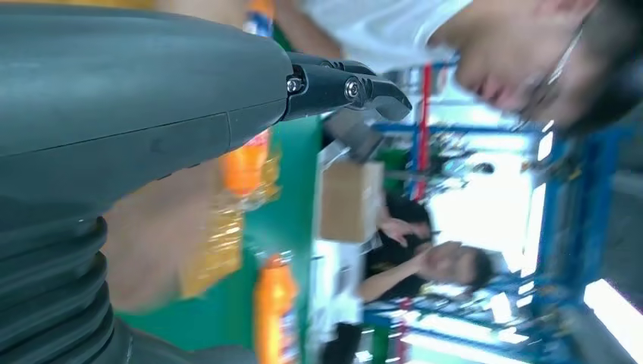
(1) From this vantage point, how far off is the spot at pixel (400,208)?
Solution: 1.38 m
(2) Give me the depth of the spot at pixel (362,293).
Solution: 1.33 m
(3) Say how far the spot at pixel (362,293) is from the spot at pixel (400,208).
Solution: 0.38 m
